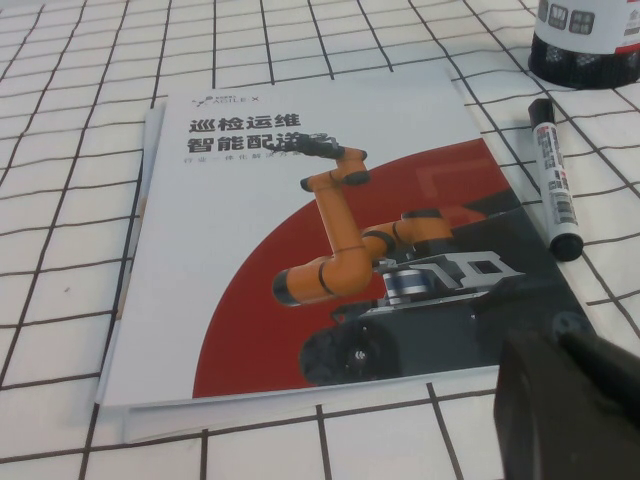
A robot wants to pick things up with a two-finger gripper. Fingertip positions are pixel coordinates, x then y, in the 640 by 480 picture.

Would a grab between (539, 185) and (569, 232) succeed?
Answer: No

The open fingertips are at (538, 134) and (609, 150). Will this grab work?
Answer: No

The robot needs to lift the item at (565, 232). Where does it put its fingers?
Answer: [[516, 170], [581, 172]]

